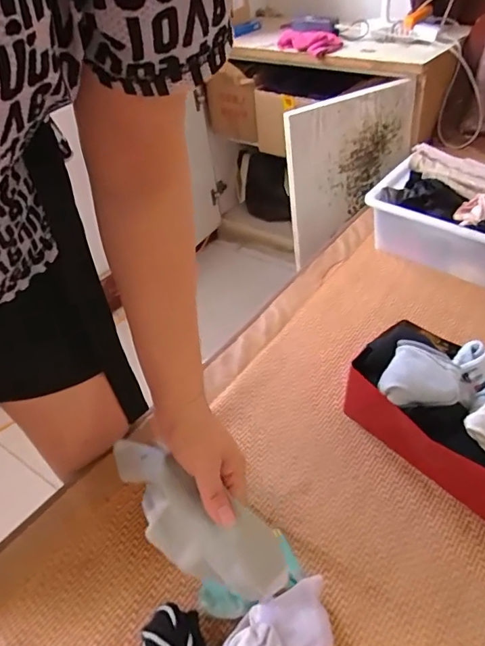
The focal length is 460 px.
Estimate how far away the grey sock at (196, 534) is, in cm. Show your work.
Edge pixels: (114, 460), (288, 580)
Actual size ~ 19.1 cm
Apparent size = sqrt((288 - 114)**2 + (580 - 460)**2) = 211 px
Depth = focal length * actual size / apparent size = 460 * 19.1 / 211 = 41.6 cm
